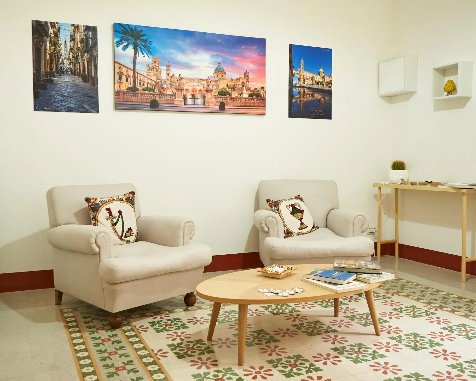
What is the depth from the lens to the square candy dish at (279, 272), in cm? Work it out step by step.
Edges: (257, 271), (297, 268)
Real span across the view ≈ 24.3 cm
Span in pixels = √((297 − 257)² + (271 − 268)²) = 40 px
Focal length ≈ 440 px
Depth = focal length × real span ÷ span in pixels = 440 × 24.3 ÷ 40 = 267.3 cm
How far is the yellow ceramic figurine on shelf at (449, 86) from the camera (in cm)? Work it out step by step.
Edges: (449, 79), (449, 95)
Real span across the view ≈ 15.0 cm
Span in pixels = 95 − 79 = 16 px
Depth = focal length × real span ÷ span in pixels = 440 × 15.0 ÷ 16 = 412.5 cm
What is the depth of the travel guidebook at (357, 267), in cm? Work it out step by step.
Edges: (333, 265), (380, 267)
Real span across the view ≈ 28.7 cm
Span in pixels = √((380 − 333)² + (267 − 265)²) = 47 px
Depth = focal length × real span ÷ span in pixels = 440 × 28.7 ÷ 47 = 268.7 cm
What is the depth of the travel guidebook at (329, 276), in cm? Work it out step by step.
Edges: (308, 271), (354, 279)
Real span across the view ≈ 26.3 cm
Span in pixels = √((354 − 308)² + (279 − 271)²) = 47 px
Depth = focal length × real span ÷ span in pixels = 440 × 26.3 ÷ 47 = 246.2 cm
